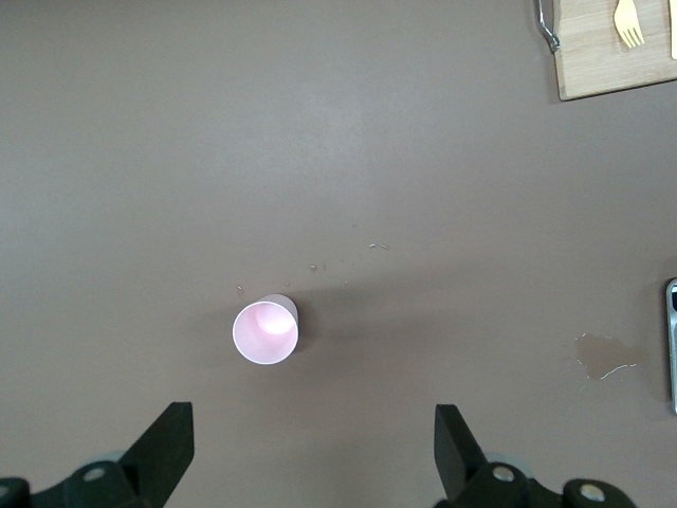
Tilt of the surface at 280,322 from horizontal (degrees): 2 degrees
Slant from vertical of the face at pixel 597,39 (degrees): 89 degrees
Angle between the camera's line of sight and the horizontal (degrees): 82 degrees
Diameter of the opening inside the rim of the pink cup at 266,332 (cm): 7.0cm
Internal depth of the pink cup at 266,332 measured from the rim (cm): 7.3cm
